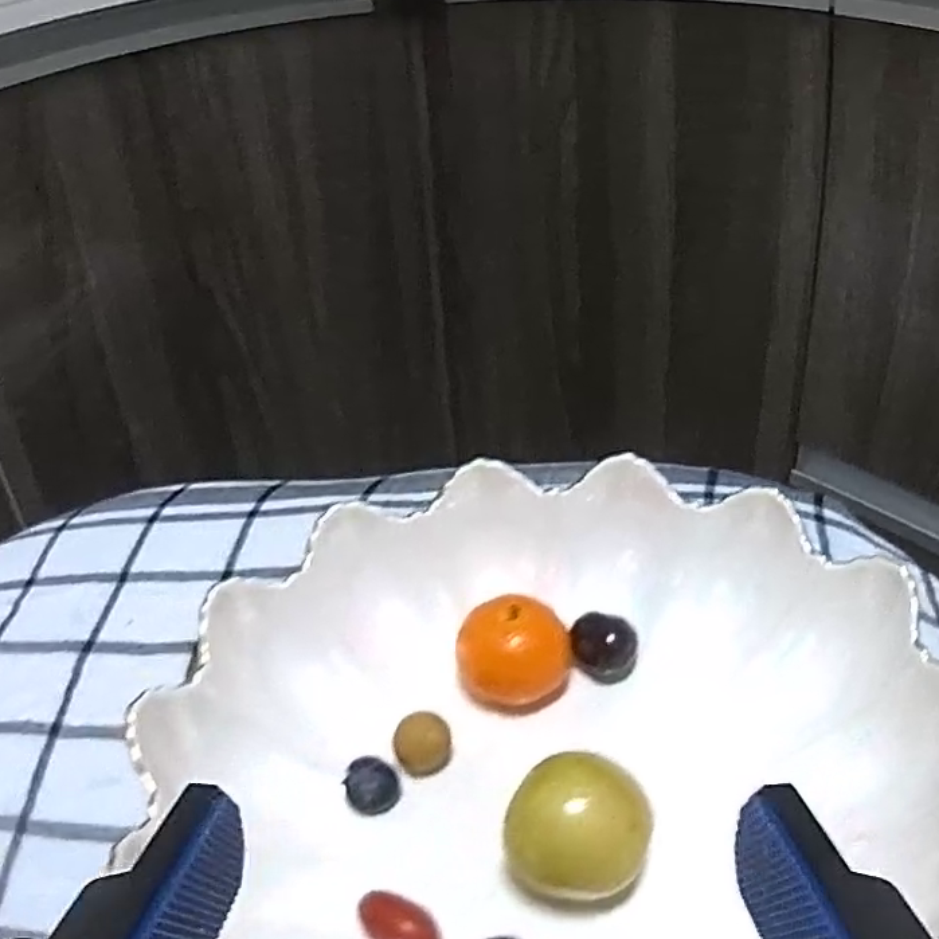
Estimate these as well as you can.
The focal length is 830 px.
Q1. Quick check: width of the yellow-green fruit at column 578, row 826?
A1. Approximately 4.6 cm

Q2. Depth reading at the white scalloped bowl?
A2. Approximately 31.3 cm

